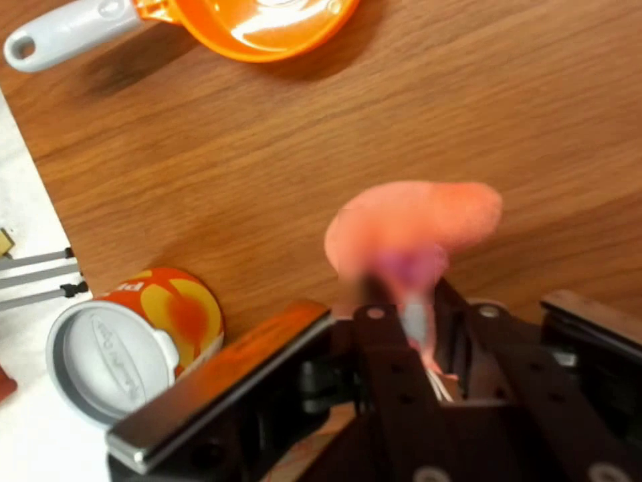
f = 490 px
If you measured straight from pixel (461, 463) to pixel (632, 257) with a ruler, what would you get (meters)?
approx 0.191m
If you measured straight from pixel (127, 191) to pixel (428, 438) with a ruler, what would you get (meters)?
approx 0.242m
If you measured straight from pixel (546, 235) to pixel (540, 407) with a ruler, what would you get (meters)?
approx 0.158m
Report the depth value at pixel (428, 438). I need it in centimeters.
Maybe 7.7cm.
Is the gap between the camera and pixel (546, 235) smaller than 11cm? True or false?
False
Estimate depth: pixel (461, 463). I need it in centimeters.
7.3cm.
